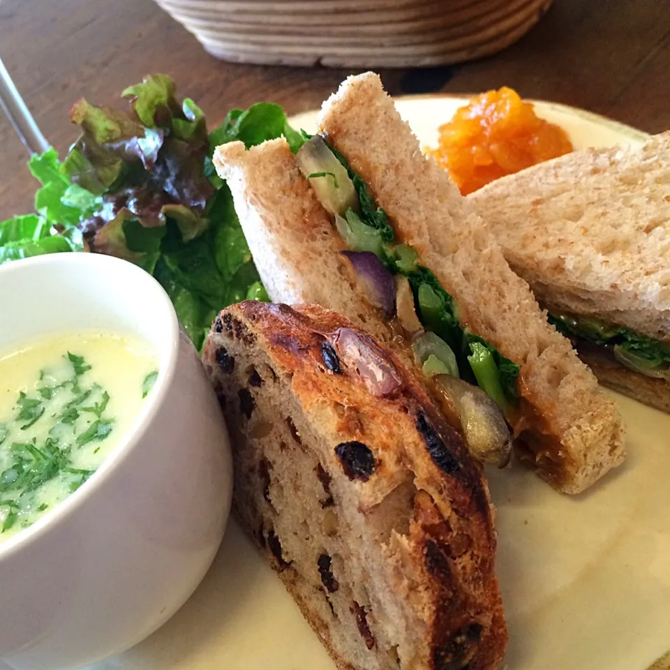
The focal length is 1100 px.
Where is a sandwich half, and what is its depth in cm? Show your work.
Pixel: (427, 258)
Edges: (266, 143), (615, 464)
Span in pixels = √((615 - 266)² + (464 - 143)²) = 474 px
Actual span ≈ 11.3 cm
Distance = focal length × actual span / span in pixels = 1100 × 11.3 / 474 = 26.2 cm
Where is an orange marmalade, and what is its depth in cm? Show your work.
Pixel: (496, 139)
Edges: (430, 155), (562, 128)
Span in pixels = √((562 - 430)² + (155 - 128)²) = 135 px
Actual span ≈ 3.9 cm
Distance = focal length × actual span / span in pixels = 1100 × 3.9 / 135 = 31.8 cm
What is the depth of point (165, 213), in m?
0.317
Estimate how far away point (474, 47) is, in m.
0.414
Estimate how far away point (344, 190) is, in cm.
26.2
